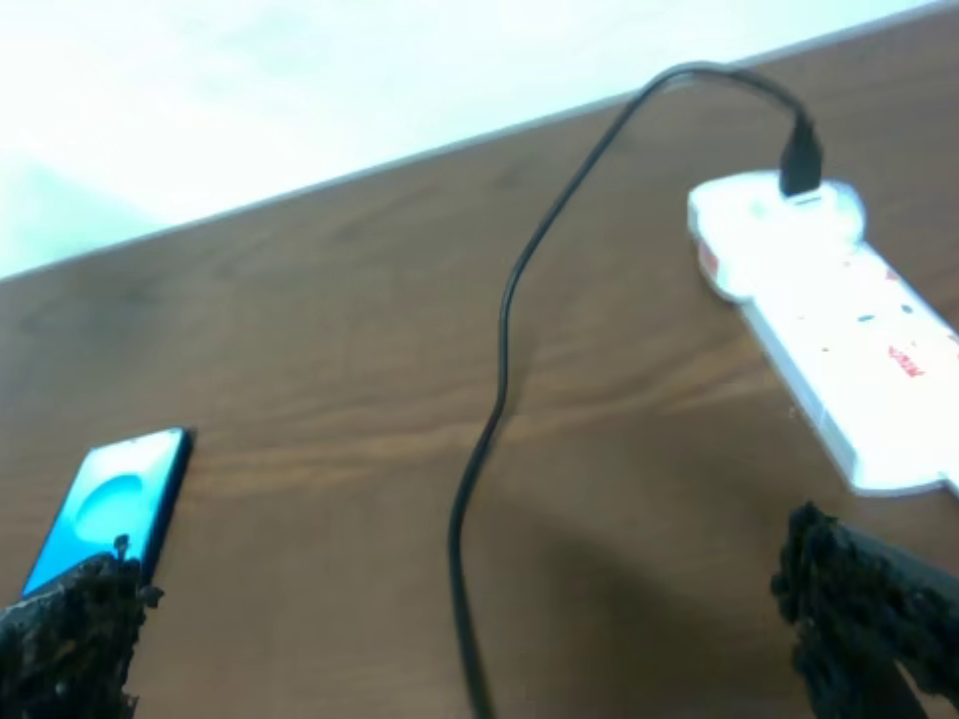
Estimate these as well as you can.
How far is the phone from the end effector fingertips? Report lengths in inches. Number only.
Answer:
12.9
